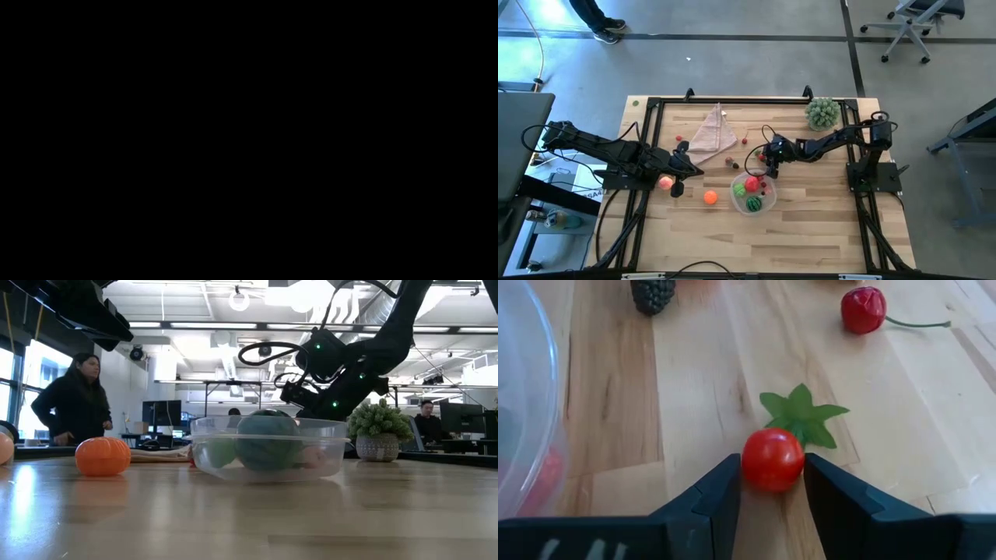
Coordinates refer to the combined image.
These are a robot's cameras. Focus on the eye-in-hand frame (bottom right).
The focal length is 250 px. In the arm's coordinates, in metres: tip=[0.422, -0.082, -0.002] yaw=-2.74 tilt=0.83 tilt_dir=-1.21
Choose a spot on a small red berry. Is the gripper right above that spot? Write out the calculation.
Small red berry: pixel (772, 459)
Where the gripper would land: (777, 463)
Offset right in the picture ~ -0.004 m
Offset up in the picture ~ -0.002 m
Picture right, in the arm's axes = (cos(yaw), sin(yaw)) = (cos(-2.74), sin(-2.74)) = (-0.920, -0.391)
Picture up, in the arm's axes = (-sin(yaw), cos(yaw)) = (0.391, -0.920)
Move = offset right * picture right + offset up * picture up = -0.004 * (-0.920, -0.391) + (-0.002) * (0.391, -0.920) = (0.003, 0.003) m
New position = tip + move = (0.422, -0.082) + (0.003, 0.003) = (0.425, -0.079) m
Length of the move = sqrt(0.003**2 + 0.003**2) = 0.004 m
Lined up (within 0.02 m)? 0.004 < 0.02, so yes
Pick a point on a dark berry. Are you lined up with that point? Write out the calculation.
Dark berry: pixel (652, 295)
Where the gripper would land: (777, 463)
Offset right in the picture ~ -0.066 m
Offset up in the picture ~ 0.088 m
Picture right, in the arm's axes = (cos(yaw), sin(yaw)) = (cos(-2.74), sin(-2.74)) = (-0.920, -0.391)
Picture up, in the arm's axes = (-sin(yaw), cos(yaw)) = (0.391, -0.920)
Move = offset right * picture right + offset up * picture up = -0.066 * (-0.920, -0.391) + 0.088 * (0.391, -0.920) = (0.095, -0.055) m
New position = tip + move = (0.422, -0.082) + (0.095, -0.055) = (0.517, -0.137) m
Length of the move = sqrt(0.095**2 + (-0.055)**2) = 0.110 m
Lined up (within 0.02 m)? 0.110 >= 0.02, so no
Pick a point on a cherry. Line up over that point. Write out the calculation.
Cherry: pixel (863, 310)
Where the gripper would land: (777, 463)
Offset right in the picture ~ 0.049 m
Offset up in the picture ~ 0.084 m
Picture right, in the arm's axes = (cos(yaw), sin(yaw)) = (cos(-2.74), sin(-2.74)) = (-0.920, -0.391)
Picture up, in the arm's axes = (-sin(yaw), cos(yaw)) = (0.391, -0.920)
Move = offset right * picture right + offset up * picture up = 0.049 * (-0.920, -0.391) + 0.084 * (0.391, -0.920) = (-0.012, -0.096) m
New position = tip + move = (0.422, -0.082) + (-0.012, -0.096) = (0.410, -0.178) m
Length of the move = sqrt((-0.012)**2 + (-0.096)**2) = 0.097 m
Lined up before the move (within 0.02 m)? 0.097 >= 0.02, so no
